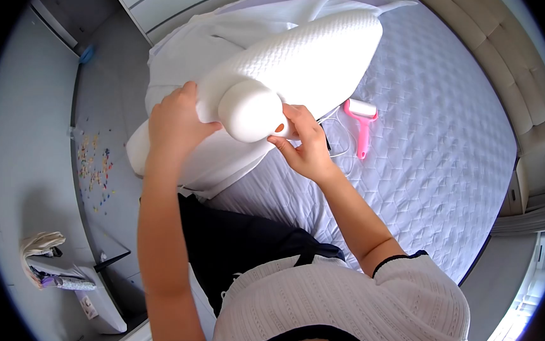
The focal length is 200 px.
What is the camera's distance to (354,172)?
546 millimetres

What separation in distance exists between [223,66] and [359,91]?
21.26 inches

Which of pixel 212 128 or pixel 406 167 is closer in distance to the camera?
pixel 212 128

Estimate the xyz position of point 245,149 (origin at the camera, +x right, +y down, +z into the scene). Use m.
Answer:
(-0.058, -0.046, 0.423)

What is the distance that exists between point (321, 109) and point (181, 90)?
439 mm

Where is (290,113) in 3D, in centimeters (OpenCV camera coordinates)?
(2.4, -8.0, 26.2)

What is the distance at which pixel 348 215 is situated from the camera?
319 mm

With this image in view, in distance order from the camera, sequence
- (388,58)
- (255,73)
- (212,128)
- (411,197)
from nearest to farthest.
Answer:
(255,73), (212,128), (411,197), (388,58)

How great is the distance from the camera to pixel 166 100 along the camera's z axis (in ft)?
0.747

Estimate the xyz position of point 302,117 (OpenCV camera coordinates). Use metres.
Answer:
(0.042, -0.074, 0.263)

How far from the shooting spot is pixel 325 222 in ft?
1.746

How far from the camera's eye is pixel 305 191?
54.1 centimetres

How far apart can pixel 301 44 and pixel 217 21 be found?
55.3 cm

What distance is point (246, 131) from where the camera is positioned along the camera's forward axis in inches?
9.41

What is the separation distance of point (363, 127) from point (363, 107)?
0.073 meters

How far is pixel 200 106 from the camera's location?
9.74 inches

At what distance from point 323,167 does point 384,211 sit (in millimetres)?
376

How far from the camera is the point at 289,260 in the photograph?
0.374 m

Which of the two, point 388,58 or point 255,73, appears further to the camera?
point 388,58

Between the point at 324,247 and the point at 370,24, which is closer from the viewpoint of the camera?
the point at 370,24

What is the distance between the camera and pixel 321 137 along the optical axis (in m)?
0.278

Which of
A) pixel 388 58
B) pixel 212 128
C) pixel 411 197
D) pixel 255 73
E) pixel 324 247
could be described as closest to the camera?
pixel 255 73

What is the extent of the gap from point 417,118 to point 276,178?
0.608m
